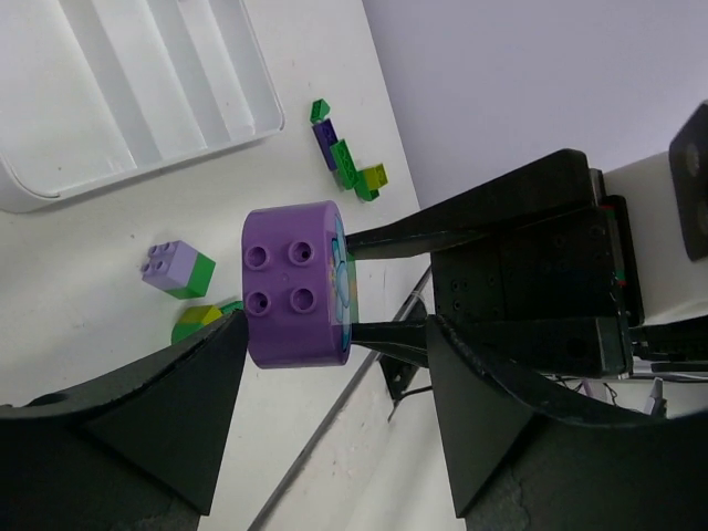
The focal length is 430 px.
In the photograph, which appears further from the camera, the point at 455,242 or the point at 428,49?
the point at 428,49

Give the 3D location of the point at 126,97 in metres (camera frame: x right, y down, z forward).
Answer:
(-0.173, -0.130, 0.328)

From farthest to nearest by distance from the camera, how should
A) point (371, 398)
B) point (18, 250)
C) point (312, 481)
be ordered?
point (371, 398) → point (312, 481) → point (18, 250)

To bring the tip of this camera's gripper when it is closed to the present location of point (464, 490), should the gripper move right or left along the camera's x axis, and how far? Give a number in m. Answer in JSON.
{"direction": "right", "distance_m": 0.032}

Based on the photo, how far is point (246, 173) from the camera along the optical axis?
44.7 centimetres

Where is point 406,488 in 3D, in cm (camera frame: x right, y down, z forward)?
(8.7, 35.4, 69.2)

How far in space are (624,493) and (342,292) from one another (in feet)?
0.402

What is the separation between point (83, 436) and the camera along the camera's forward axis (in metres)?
0.060

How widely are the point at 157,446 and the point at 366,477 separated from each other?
56.1 cm

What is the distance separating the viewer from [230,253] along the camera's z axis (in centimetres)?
41.6

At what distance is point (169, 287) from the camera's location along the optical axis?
337mm

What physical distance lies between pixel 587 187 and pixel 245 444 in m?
0.366

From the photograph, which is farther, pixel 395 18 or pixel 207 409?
pixel 395 18

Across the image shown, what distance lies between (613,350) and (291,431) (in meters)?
0.381

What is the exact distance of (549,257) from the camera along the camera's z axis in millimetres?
174

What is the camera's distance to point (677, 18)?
0.626 metres

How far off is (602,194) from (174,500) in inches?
6.68

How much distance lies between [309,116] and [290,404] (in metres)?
0.358

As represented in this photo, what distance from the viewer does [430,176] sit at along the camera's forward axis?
34.63 inches

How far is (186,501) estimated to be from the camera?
97mm

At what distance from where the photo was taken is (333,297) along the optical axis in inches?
5.89

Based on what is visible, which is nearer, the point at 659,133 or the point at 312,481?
the point at 312,481

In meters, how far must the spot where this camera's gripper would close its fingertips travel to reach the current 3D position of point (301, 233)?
0.032

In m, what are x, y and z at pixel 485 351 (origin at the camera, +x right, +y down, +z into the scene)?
(0.032, 0.020, 0.106)

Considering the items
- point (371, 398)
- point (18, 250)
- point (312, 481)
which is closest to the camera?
point (18, 250)

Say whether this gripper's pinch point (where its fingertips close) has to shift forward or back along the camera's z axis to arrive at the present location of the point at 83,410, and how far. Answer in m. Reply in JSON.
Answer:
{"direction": "back", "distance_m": 0.085}

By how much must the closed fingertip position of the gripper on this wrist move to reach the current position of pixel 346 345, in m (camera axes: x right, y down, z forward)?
(0.004, 0.011, 0.011)
